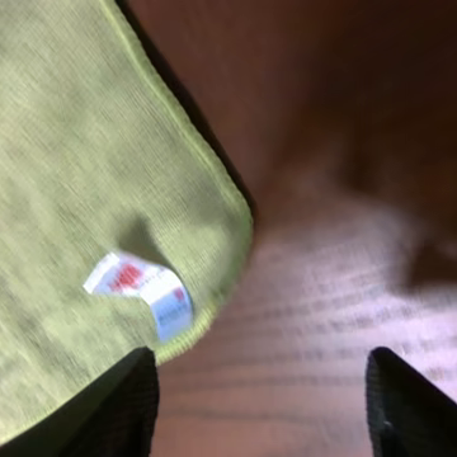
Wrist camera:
Prompt: how far to the cloth at 37,163 from the fingertips
A: 24.0 inches
B: 13.5 inches
C: 4.3 inches
D: 7.6 inches
Response: C: 4.3 inches

Prompt: Depth to the little white tag, please.
A: 19.7 inches
B: 36.2 inches
C: 10.7 inches
D: 5.8 inches
Response: D: 5.8 inches

Prompt: how much left or right till im lined up with the little white tag
A: right 1.9 inches
B: left 1.9 inches
Response: B: left 1.9 inches

